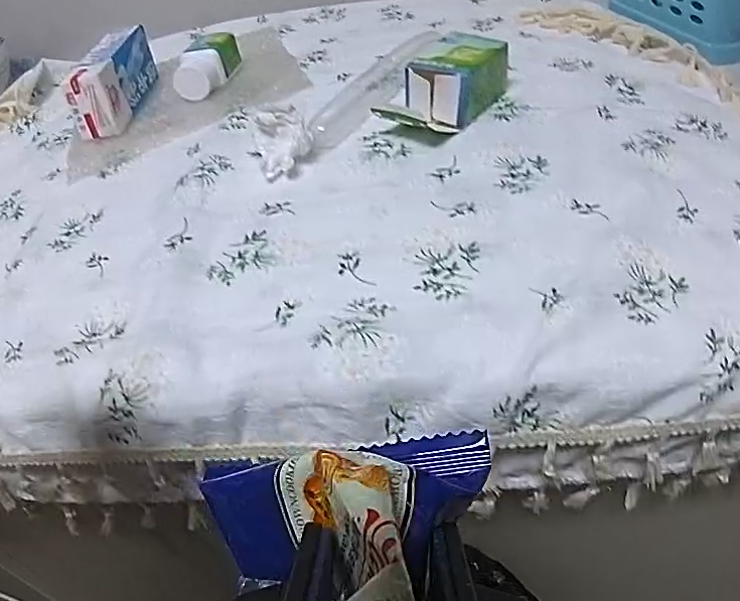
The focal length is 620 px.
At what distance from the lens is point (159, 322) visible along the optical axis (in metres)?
0.320

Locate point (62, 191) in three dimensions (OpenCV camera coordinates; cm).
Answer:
(-25.0, -9.6, 46.2)

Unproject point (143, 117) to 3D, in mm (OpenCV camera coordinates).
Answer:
(-203, -171, 520)

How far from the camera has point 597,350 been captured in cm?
27.9

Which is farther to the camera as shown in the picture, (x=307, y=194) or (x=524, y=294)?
(x=307, y=194)

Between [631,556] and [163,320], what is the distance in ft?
1.424

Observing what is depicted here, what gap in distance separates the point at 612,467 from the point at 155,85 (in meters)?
0.530

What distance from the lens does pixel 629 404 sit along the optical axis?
272 millimetres

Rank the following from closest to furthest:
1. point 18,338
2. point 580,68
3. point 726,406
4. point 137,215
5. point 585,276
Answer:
point 726,406, point 585,276, point 18,338, point 137,215, point 580,68

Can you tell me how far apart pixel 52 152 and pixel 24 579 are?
0.478 m

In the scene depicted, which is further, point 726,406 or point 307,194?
point 307,194

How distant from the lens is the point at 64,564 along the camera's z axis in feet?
1.767

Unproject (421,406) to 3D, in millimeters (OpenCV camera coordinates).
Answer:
(24, 49, 284)

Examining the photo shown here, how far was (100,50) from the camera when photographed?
500 mm

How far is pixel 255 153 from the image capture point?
0.445 m

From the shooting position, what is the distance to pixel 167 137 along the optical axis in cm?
48.8

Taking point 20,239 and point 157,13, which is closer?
point 20,239

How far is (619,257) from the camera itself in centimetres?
31.5

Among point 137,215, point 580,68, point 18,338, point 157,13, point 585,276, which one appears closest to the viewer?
point 585,276

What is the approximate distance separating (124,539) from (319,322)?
30.7cm

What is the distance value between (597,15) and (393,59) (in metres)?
0.214

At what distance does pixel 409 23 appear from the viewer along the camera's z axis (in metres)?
0.601

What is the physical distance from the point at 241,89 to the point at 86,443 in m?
0.348
